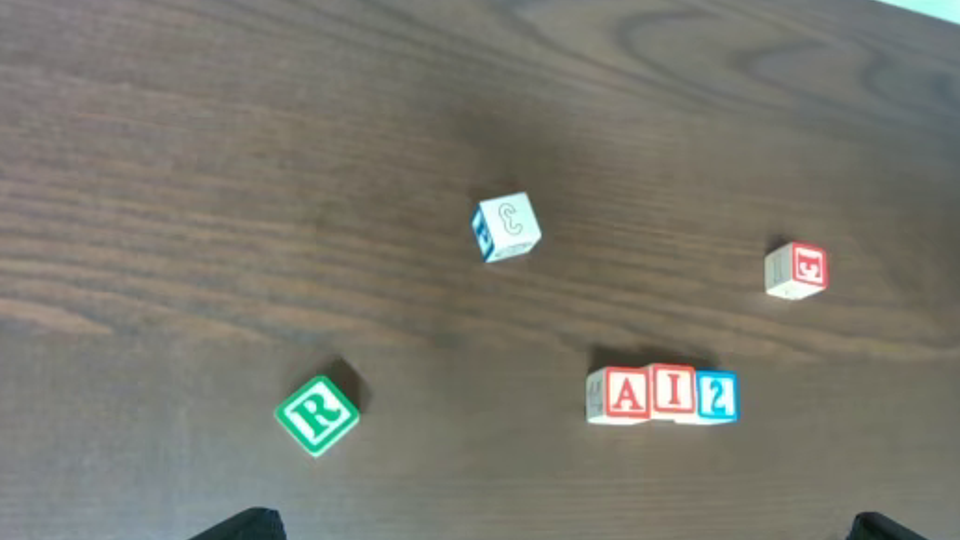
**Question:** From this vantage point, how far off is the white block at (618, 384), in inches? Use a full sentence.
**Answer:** From where the picture was taken, the white block at (618, 384) is about 13.9 in away.

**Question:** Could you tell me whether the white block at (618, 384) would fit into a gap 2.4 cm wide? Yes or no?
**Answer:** No

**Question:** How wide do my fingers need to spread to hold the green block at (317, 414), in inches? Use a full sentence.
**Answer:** Edge to edge, the green block at (317, 414) spans 1.2 in.

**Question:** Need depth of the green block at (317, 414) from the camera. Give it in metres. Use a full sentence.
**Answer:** The distance between the lens and the green block at (317, 414) is 0.297 m.

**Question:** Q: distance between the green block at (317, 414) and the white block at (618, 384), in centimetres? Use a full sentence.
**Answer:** The white block at (618, 384) lies at a distance from the green block at (317, 414) of about 16.4 cm.

